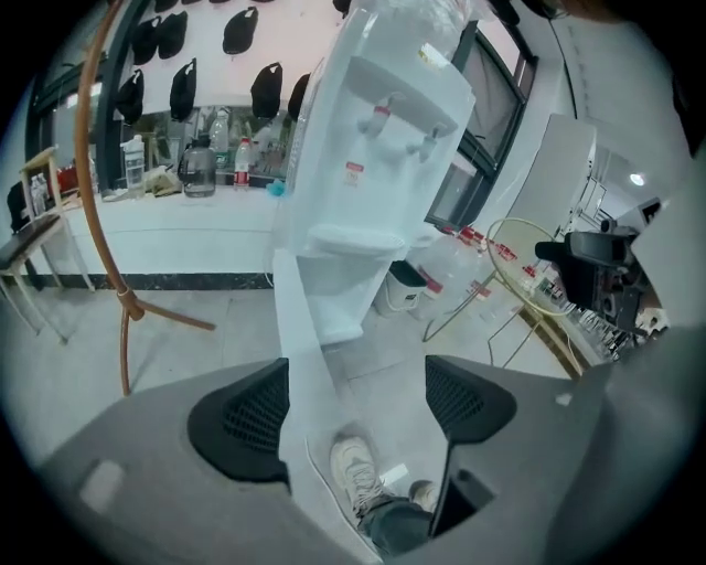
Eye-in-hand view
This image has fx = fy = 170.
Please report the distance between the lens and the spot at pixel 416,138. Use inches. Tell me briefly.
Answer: Approximately 10.3 inches.
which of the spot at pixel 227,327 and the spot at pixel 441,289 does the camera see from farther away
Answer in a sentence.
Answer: The spot at pixel 441,289, it's more distant.
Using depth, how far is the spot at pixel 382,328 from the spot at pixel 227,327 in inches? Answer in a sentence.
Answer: I'd say 25.7 inches.
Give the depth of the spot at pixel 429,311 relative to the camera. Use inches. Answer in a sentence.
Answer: It's about 33.2 inches away.
